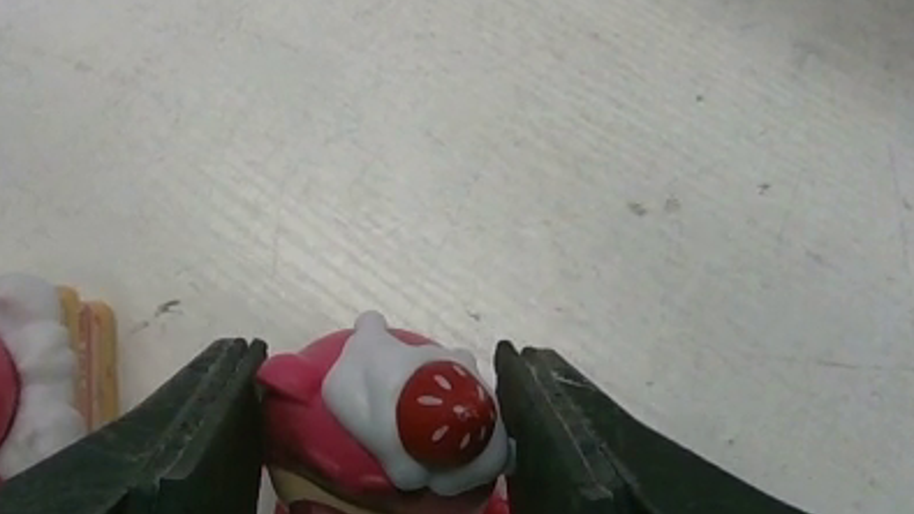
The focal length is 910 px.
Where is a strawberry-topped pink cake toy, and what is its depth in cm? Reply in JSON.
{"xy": [387, 443], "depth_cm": 11.6}
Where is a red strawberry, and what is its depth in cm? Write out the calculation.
Position in the image: (445, 408)
Endpoints: (408, 380), (480, 452)
Size in pixels = sqrt((480 - 408)^2 + (452 - 380)^2) = 102 px
Real size: about 1.3 cm
Depth = focal length * real size / size in pixels = 910 * 1.3 / 102 = 11.6 cm
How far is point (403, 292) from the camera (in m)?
0.182
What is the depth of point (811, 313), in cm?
17.8
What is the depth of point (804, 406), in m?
0.172
